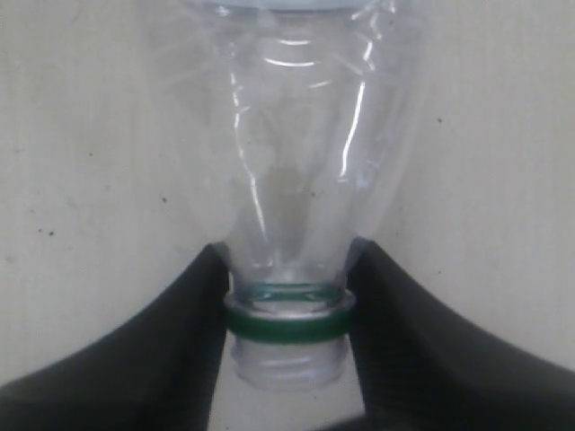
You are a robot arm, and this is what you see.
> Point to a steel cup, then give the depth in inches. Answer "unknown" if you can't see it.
unknown
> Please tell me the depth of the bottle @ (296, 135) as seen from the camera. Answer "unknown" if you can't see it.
I'd estimate 5.7in.
